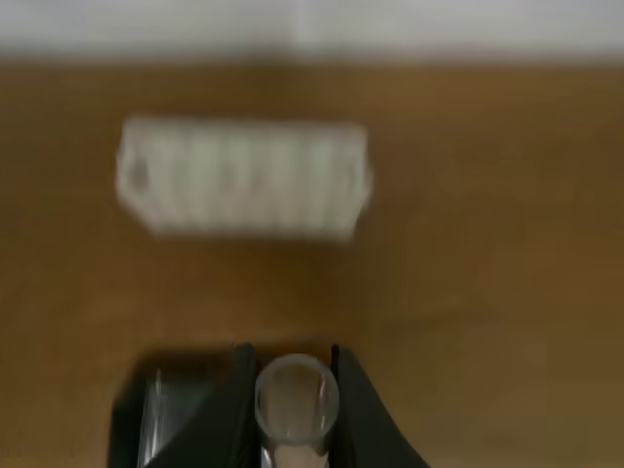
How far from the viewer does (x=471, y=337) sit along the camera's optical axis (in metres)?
0.35

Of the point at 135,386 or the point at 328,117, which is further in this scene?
the point at 328,117

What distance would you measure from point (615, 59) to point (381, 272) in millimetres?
328

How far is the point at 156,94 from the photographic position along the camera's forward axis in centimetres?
40.4

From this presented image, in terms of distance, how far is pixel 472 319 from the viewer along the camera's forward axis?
358 millimetres

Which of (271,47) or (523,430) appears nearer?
(523,430)

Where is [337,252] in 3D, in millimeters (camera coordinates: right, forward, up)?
(21, 369, -16)

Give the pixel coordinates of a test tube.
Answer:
(297, 403)

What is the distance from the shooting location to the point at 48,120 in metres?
0.39

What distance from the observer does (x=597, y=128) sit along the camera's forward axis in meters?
0.41

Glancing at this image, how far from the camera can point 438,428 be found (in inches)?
13.15

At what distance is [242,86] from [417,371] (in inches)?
11.94

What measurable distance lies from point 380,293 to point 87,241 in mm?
258

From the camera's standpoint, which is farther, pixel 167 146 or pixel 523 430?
pixel 523 430

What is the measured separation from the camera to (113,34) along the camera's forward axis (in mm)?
417

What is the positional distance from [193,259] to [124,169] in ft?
0.33

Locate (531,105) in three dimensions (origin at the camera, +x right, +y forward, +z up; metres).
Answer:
(0.211, 0.416, 0.123)

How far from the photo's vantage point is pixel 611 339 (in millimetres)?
359
